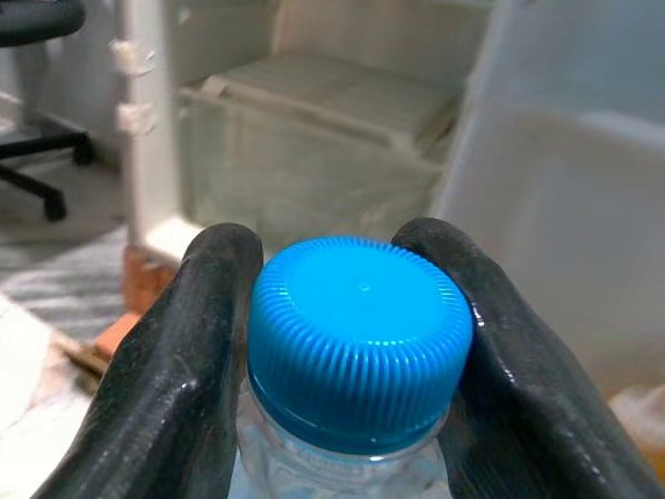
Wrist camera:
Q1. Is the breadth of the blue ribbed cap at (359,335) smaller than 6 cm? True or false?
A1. true

